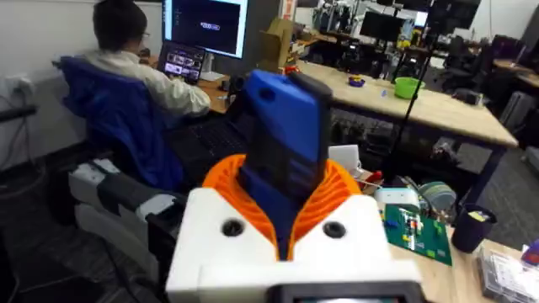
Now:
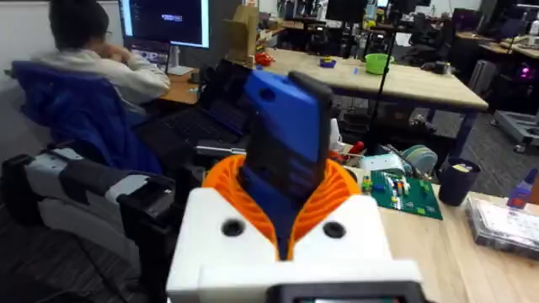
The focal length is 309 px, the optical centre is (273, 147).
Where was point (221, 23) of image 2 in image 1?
[256, 35]
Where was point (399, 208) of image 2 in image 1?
[409, 247]
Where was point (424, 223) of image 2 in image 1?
[432, 267]
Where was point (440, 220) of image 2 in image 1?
[450, 266]
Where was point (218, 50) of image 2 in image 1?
[250, 61]
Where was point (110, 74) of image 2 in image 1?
[146, 78]
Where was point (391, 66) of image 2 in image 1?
[420, 91]
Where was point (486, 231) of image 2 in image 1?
[495, 285]
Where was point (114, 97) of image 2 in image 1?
[147, 100]
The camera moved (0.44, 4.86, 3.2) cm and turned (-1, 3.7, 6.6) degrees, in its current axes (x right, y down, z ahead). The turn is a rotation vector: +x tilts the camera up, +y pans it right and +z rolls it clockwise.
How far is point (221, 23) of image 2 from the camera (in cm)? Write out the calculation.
In image 1: (256, 35)
Lens distortion: small
With the camera's turn undone = (256, 35) rotated by (1, -3.7, -6.6) degrees = (222, 32)
Disparity in y = 32 − 23 = 9 px, too small to triangulate
Depth ≈ 224.1 cm
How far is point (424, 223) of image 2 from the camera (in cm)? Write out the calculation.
In image 1: (432, 267)
Lens distortion: small
With the camera's turn undone = (432, 267) rotated by (1, -3.7, -6.6) degrees = (419, 240)
Disparity in y = 240 − 223 = 17 px
Pixels from centre = 240 − 147 = 93 px
Depth = (focal length × move down − pixels from centre × move ahead) / disparity = (309 × 4.86 − 93 × 3.2) / 17 = (1501.74 − 297.6) / 17 = 1204.14 / 17 = 70.8 cm
